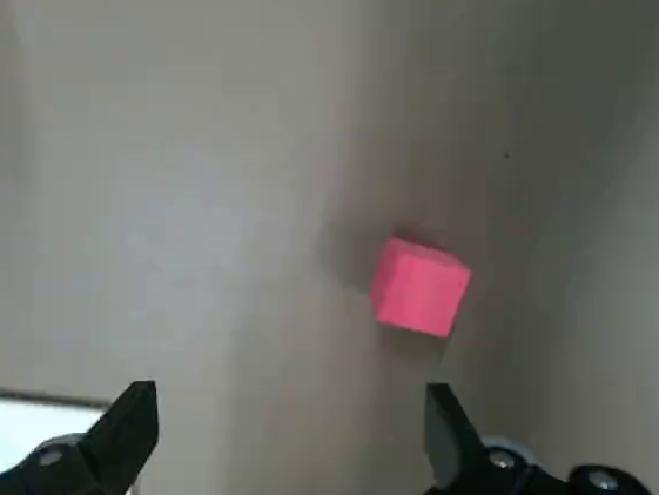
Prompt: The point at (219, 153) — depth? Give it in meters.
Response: 0.39

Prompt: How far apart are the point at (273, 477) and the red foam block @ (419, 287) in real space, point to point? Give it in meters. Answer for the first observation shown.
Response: 0.27

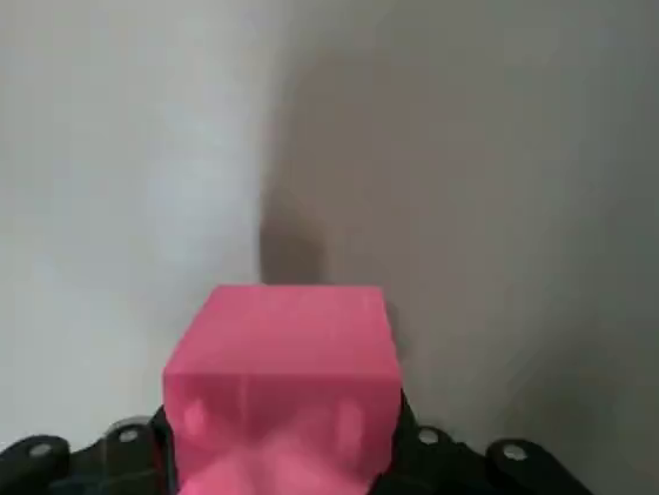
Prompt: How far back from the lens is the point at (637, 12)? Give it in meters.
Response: 0.15

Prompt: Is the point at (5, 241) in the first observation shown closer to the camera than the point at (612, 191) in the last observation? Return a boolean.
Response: False

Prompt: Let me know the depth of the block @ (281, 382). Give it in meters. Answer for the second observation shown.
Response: 0.11

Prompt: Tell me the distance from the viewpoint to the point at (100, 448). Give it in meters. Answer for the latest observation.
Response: 0.10

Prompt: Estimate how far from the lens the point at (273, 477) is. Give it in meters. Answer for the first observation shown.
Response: 0.47

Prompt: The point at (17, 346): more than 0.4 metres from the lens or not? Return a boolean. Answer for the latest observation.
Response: False

